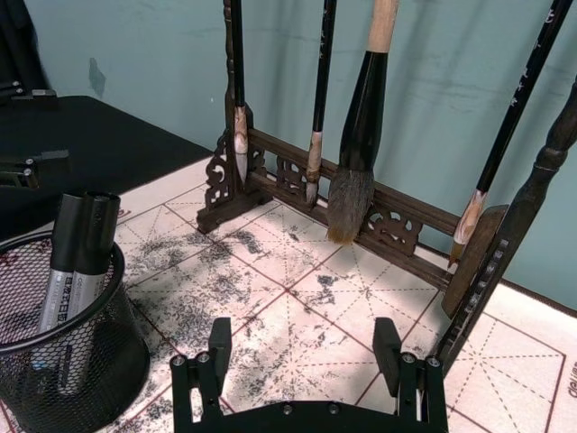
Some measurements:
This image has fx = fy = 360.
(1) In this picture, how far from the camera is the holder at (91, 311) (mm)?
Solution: 173
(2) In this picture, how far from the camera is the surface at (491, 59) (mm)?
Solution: 274
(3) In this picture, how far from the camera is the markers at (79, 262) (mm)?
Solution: 194
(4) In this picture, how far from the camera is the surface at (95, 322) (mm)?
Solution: 182
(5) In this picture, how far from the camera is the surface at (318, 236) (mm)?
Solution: 374
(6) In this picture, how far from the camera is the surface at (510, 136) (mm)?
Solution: 177
